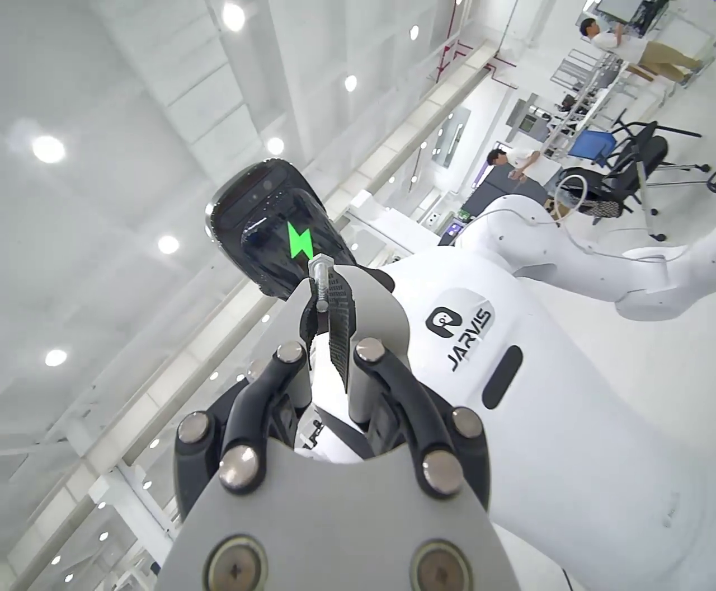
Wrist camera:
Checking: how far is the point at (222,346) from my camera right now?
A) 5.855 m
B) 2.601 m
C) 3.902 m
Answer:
C
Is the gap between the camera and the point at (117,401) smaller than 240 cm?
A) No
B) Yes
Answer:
A
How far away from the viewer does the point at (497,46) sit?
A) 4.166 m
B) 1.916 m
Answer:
A
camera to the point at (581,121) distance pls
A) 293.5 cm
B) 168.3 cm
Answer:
A
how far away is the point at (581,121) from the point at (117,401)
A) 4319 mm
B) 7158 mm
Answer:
B
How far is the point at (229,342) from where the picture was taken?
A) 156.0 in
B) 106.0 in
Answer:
A
